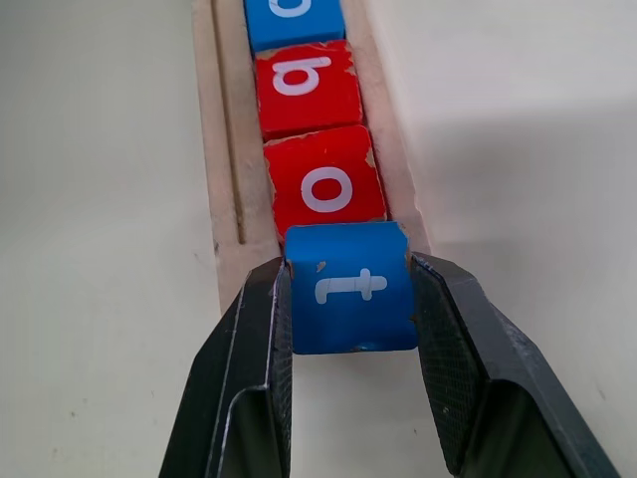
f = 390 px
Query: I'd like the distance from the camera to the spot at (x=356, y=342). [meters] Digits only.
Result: 0.091
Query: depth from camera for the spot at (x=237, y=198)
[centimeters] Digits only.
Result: 11.6
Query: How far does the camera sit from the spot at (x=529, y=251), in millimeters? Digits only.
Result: 111
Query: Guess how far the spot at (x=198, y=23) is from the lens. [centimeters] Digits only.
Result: 13.4
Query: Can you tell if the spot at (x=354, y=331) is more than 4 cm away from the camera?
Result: Yep
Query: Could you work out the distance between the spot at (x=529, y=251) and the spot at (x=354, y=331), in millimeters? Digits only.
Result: 58
